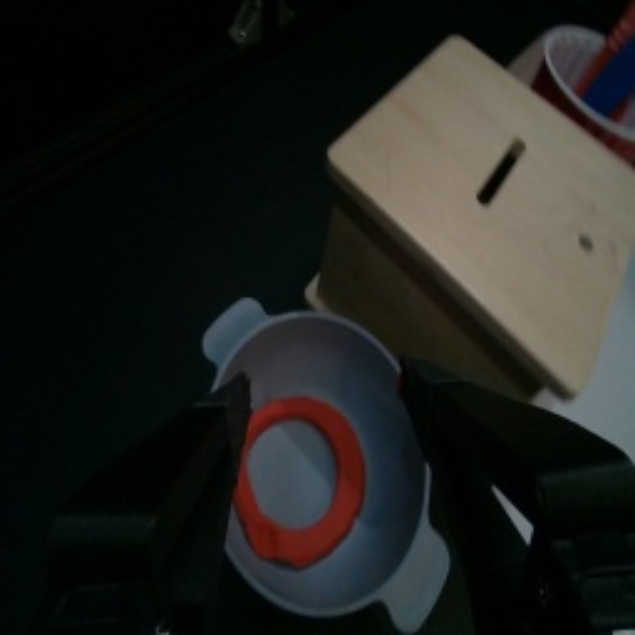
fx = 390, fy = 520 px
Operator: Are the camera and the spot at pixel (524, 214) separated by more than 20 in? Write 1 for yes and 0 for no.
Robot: 0
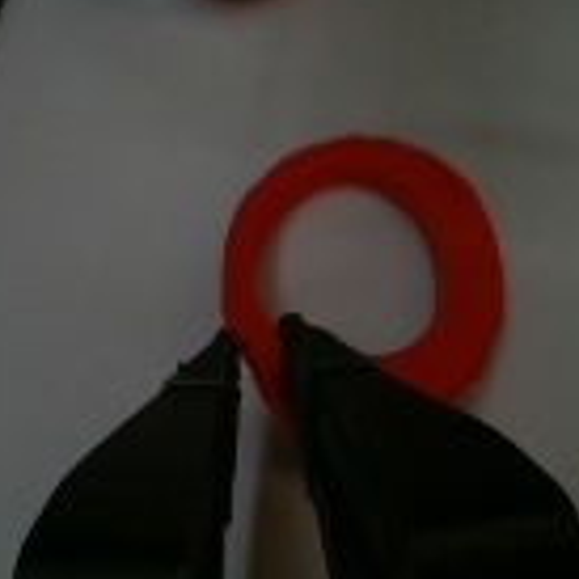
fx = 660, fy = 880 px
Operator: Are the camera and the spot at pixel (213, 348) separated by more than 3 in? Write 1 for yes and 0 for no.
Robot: 1
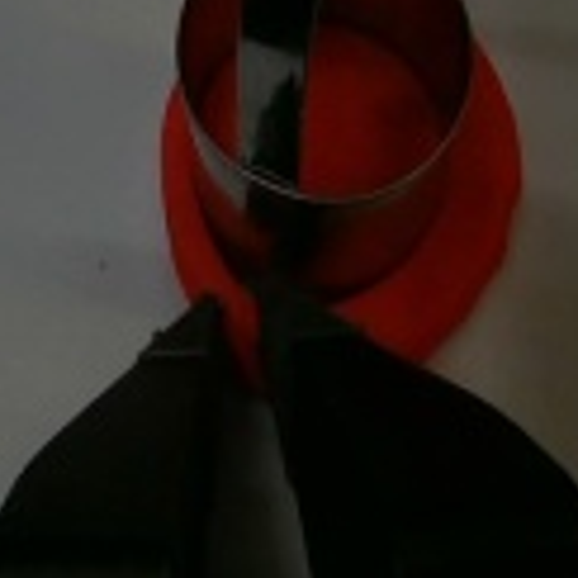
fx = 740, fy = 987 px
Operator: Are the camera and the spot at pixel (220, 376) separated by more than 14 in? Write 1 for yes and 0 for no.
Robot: 0
